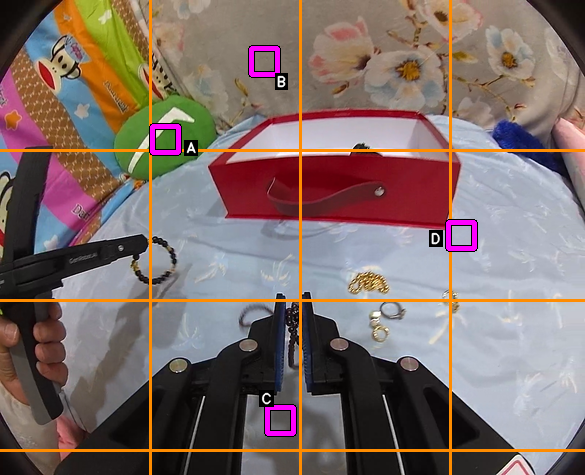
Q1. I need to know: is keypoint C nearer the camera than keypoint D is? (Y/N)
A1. Y

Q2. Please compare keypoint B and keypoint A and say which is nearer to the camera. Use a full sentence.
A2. Between keypoint B and keypoint A, the one closer to the camera is keypoint B.

